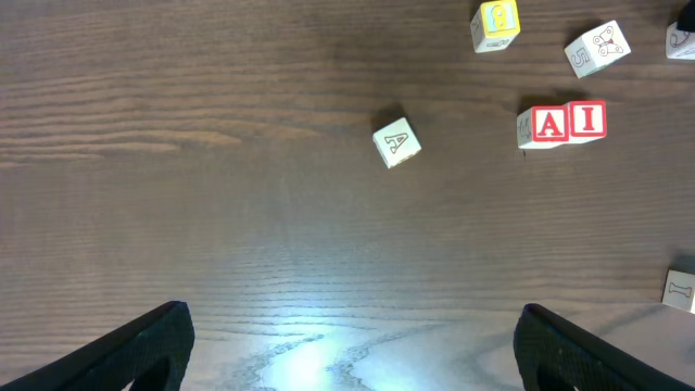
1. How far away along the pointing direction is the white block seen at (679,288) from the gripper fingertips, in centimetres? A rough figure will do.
16
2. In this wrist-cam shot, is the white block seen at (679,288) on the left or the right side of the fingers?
right
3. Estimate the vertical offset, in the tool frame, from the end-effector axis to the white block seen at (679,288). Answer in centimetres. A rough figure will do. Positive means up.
-12
